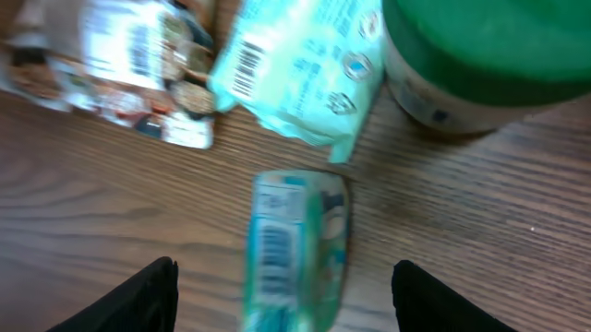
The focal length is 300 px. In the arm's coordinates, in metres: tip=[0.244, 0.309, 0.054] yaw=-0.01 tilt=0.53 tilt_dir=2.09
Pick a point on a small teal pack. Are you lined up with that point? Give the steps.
Small teal pack: at (295, 249)
Spot straight below the gripper: (298, 267)
Offset right in the picture ≈ -0.001 m
Offset up in the picture ≈ 0.006 m
Picture right, in the arm's axes = (cos(yaw), sin(yaw)) = (cos(-0.01), sin(-0.01)) = (1.000, -0.010)
Picture up, in the arm's axes = (-sin(yaw), cos(yaw)) = (0.010, 1.000)
Move = offset right · picture right + offset up · picture up = -0.001 · (1.000, -0.010) + 0.006 · (0.010, 1.000) = (-0.001, 0.006) m
Target = tip + move = (0.244, 0.309) + (-0.001, 0.006) = (0.243, 0.315) m
Distance to move = √((-0.001)² + 0.006²) = 0.006 m
Lined up (within 0.02 m)? 0.006 < 0.02, so yes
